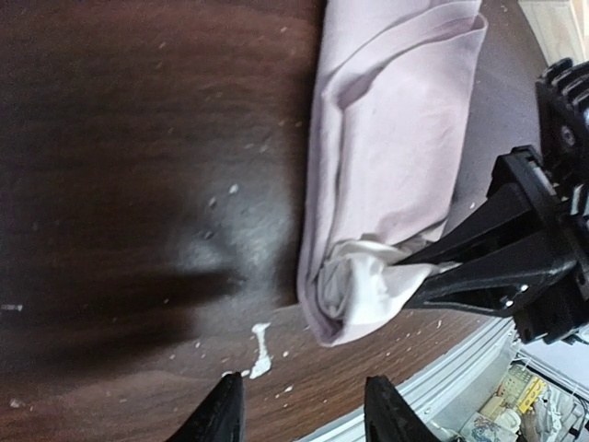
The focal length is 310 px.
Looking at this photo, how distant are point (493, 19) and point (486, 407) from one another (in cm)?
89.9

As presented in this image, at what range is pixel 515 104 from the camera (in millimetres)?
210

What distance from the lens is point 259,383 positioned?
138 millimetres

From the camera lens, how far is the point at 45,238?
2.73 inches

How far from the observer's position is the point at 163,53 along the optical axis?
0.240 feet

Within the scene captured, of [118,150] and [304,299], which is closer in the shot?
[118,150]

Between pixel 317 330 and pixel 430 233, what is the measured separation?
0.254ft

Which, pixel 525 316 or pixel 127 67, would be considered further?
pixel 525 316

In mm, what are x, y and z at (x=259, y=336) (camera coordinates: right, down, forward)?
(-19, 46, 128)

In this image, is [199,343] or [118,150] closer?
[118,150]

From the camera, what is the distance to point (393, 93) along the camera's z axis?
117mm

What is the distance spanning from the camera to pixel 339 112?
0.343 feet

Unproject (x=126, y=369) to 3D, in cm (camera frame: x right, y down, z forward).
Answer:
(-6.7, 5.3, 9.6)

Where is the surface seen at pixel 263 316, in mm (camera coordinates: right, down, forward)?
(-16, 36, 125)

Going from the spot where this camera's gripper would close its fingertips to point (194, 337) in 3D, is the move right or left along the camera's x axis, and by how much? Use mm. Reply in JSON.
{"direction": "left", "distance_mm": 43}

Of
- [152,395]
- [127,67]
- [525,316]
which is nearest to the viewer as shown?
[127,67]

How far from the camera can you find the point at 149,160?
0.082m

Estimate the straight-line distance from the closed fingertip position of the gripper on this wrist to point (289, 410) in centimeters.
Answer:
8.5

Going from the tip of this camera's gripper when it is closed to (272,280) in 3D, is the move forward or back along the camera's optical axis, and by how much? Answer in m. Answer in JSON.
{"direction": "forward", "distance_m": 0.028}

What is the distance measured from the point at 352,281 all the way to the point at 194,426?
0.249 ft

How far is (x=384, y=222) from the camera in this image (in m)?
0.137

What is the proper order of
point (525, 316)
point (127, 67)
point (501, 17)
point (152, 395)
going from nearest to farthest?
point (127, 67) → point (152, 395) → point (525, 316) → point (501, 17)

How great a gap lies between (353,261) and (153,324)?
0.079 m

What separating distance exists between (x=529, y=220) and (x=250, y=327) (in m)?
0.136

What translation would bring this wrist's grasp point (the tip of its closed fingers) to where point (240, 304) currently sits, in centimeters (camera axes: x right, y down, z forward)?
(-2.5, -2.3, 2.3)

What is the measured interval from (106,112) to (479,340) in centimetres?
43.4

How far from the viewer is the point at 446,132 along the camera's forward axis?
0.138 meters
